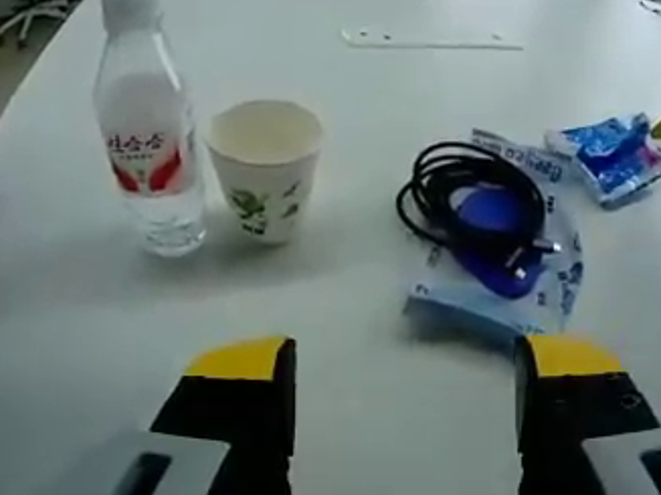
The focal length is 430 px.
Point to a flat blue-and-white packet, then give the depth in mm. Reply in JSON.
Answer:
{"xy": [500, 279], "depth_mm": 270}

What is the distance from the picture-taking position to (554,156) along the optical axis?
13.42 inches

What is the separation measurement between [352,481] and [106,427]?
136 millimetres

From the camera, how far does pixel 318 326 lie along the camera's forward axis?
0.851 ft

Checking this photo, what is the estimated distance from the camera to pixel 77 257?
0.273 m

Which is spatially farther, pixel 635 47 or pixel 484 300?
pixel 635 47

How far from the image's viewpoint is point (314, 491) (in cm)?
19.5

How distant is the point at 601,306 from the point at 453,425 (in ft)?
0.489

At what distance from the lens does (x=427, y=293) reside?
0.851ft

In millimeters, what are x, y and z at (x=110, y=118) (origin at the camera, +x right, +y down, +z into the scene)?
(-117, -59, 194)

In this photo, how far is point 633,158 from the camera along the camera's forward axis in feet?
1.143

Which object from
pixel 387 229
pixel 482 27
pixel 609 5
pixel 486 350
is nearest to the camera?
pixel 486 350

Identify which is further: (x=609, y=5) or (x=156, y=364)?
(x=609, y=5)

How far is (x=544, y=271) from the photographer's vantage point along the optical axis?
0.931 ft

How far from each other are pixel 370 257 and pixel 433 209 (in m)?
0.056

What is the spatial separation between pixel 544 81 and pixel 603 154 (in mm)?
209

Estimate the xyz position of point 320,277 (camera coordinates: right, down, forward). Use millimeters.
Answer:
(-7, 20, 282)

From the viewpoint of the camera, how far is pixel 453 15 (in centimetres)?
63.4
